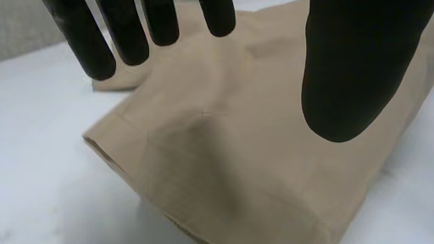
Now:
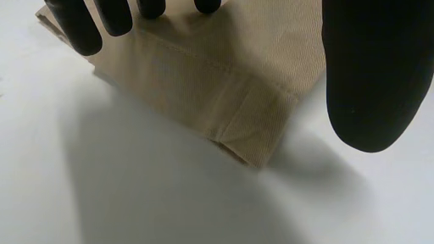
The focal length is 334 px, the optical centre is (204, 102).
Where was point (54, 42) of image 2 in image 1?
[102, 167]
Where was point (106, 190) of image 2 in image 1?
out of view
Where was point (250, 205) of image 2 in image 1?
out of view
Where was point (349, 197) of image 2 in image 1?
out of view
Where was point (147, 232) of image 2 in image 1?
out of view
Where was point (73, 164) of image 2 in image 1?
out of view
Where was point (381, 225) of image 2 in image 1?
out of view
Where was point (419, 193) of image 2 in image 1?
out of view
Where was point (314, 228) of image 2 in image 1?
out of view
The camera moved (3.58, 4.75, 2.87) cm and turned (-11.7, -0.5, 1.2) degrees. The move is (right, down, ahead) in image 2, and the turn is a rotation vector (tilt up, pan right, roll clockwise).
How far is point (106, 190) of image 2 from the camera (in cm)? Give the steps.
Match in image 1: out of view, so can't triangulate
Depth: about 14.7 cm
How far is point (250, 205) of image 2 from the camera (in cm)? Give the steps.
Match in image 1: out of view, so can't triangulate
Depth: about 13.8 cm
